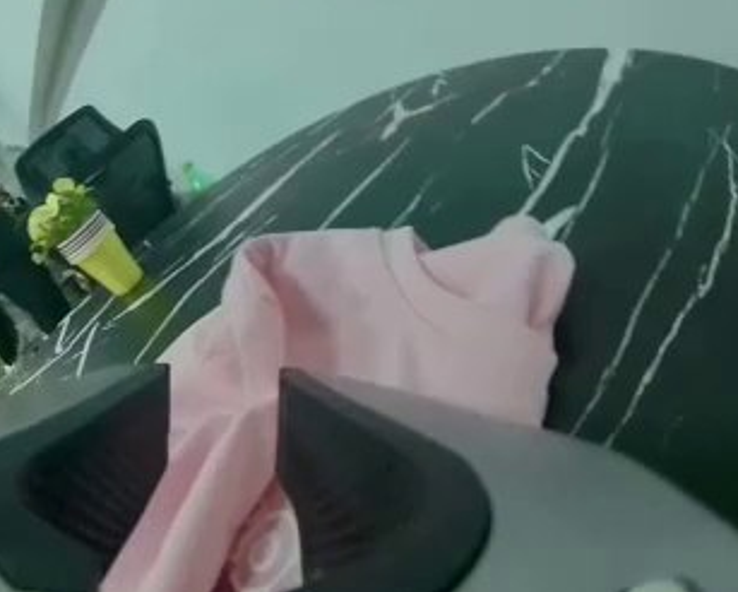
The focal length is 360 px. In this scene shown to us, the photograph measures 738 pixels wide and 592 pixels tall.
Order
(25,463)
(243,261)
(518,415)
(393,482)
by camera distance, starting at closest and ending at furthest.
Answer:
(25,463), (393,482), (518,415), (243,261)

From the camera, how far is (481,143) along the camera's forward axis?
0.283 meters

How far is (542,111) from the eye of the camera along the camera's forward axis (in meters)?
0.269

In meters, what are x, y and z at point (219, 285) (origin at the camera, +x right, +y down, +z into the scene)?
(-0.133, -0.006, 0.316)

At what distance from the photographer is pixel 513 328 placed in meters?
0.140

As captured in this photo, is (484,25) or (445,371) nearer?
(445,371)

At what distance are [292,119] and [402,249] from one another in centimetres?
88.8

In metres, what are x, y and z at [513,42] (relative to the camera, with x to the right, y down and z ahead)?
(0.286, -0.413, 0.559)

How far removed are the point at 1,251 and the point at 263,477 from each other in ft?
6.189

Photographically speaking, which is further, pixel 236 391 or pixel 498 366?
pixel 236 391

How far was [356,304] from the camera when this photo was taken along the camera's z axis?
0.597 feet

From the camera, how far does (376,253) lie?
195 millimetres

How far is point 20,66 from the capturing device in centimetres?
108.4

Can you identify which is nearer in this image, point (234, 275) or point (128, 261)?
point (234, 275)

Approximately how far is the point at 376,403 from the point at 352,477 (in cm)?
1.9

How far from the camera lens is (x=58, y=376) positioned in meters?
0.321

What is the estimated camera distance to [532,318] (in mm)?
143

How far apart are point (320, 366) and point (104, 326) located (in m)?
0.343

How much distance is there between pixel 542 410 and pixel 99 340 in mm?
413

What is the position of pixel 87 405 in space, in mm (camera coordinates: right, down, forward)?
(-61, 30, 68)

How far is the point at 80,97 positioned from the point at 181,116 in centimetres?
101.5

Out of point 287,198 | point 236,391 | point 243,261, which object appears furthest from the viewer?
point 287,198

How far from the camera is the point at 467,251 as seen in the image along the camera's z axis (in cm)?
16.7
